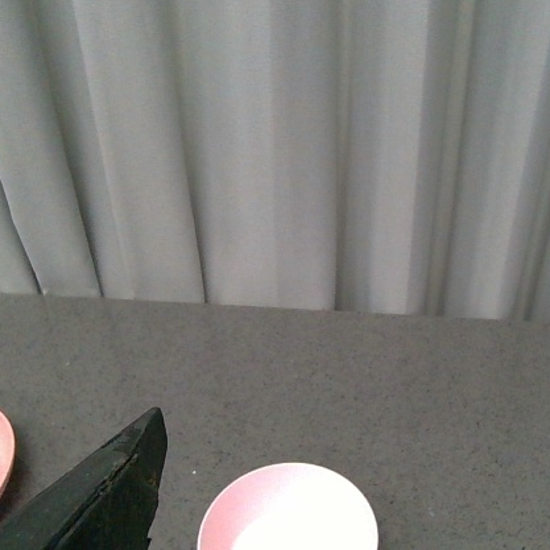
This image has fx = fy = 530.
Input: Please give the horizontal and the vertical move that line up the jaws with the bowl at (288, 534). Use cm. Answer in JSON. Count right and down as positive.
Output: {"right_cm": -3.9, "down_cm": 29.2}
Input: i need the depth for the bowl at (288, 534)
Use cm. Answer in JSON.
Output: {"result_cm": 40.9}
